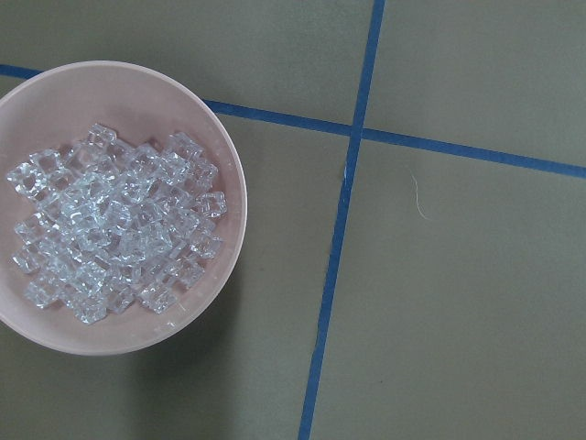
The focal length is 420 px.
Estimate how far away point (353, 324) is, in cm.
38.5
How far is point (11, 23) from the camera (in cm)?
38.9
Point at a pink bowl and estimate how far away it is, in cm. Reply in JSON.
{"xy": [49, 112], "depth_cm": 32.1}
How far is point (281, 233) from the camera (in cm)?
38.6
